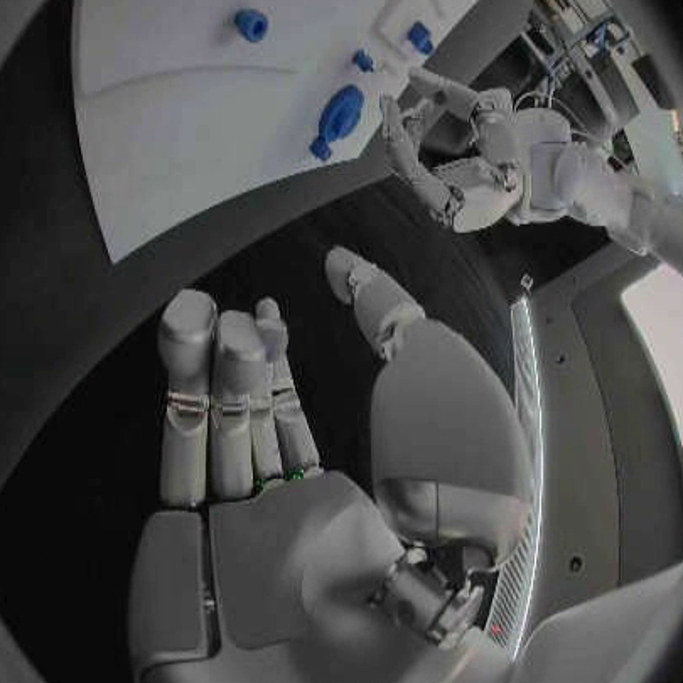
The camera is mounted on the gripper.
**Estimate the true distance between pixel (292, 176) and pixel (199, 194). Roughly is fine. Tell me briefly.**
Straight line: 15 cm.

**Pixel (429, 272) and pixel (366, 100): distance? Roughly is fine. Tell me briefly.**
123 cm or so.

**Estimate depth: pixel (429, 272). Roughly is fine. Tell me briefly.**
134 cm, roughly.

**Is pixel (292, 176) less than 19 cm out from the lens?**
no

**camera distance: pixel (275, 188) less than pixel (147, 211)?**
no

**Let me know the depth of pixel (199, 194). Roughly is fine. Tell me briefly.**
About 15 cm.

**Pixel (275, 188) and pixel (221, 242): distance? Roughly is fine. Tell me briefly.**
Approximately 9 cm.

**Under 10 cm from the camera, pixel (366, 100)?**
no

